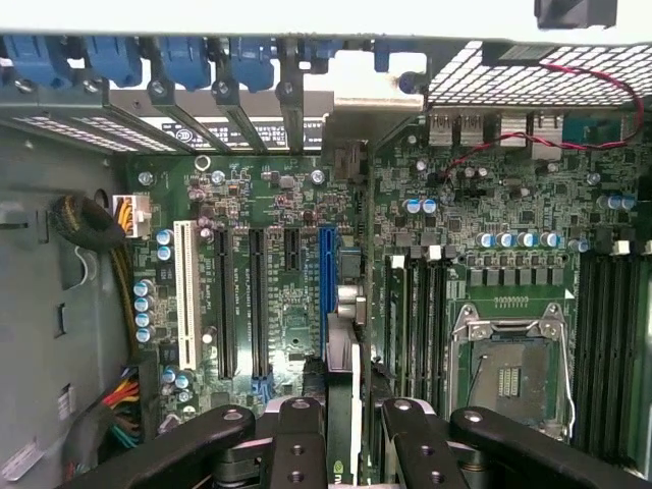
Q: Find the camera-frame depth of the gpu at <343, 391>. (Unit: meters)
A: 0.129
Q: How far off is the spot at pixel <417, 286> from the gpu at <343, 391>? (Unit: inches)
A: 5.1
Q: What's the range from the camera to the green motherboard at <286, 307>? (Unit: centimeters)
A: 24.3
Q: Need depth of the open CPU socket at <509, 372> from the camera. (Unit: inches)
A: 10.0
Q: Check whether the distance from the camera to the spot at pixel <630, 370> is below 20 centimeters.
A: no
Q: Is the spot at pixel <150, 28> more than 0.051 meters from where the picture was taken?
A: yes
